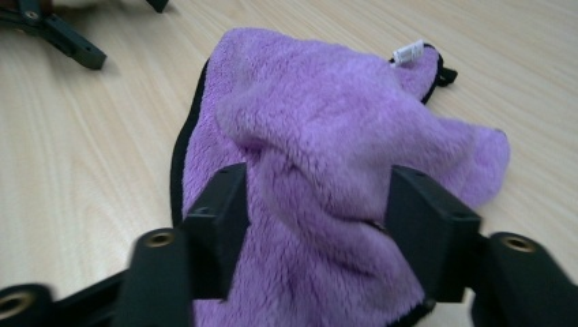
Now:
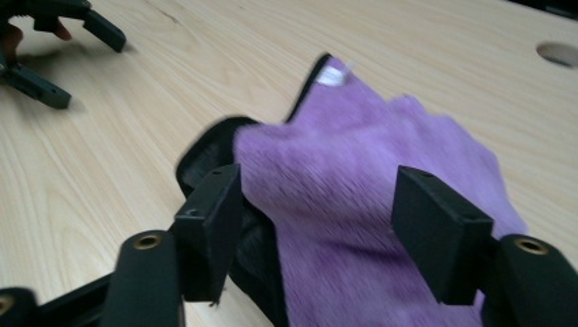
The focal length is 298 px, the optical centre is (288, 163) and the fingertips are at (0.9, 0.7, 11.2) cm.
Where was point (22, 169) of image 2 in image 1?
[48, 134]
